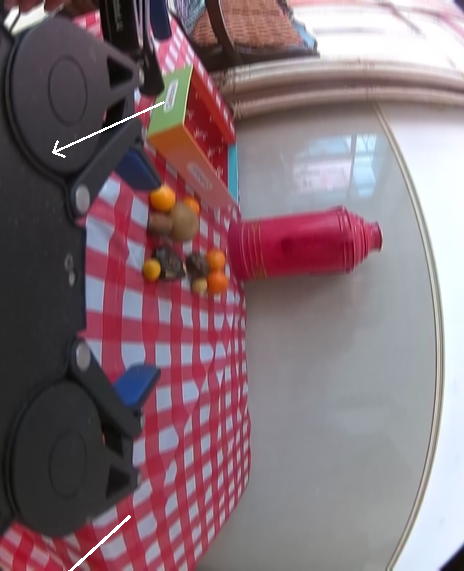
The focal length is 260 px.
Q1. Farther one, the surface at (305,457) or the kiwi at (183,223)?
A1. Depth comparison of the surface at (305,457) and the kiwi at (183,223): the farther is the surface at (305,457).

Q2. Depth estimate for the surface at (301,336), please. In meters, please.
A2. The surface at (301,336) sits 0.605 m from the camera.

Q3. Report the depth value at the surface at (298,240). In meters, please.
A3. As far as I can tell, the surface at (298,240) is 0.494 m from the camera.

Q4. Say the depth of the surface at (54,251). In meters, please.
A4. From the viewpoint of this photo, the surface at (54,251) is 0.047 m away.

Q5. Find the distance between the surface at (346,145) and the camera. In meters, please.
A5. Looking through the camera, the surface at (346,145) is about 0.662 m away.

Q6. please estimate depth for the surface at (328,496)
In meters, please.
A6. The surface at (328,496) sits 0.478 m from the camera.

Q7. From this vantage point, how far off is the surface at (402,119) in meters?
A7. The z-distance from the camera to the surface at (402,119) is 0.618 m.

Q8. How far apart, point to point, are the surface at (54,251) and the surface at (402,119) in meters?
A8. The estimated distance from the surface at (402,119) to the surface at (54,251) is 1.009 m.

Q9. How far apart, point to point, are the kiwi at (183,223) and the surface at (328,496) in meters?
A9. The distance separating the kiwi at (183,223) and the surface at (328,496) is roughly 0.732 m.

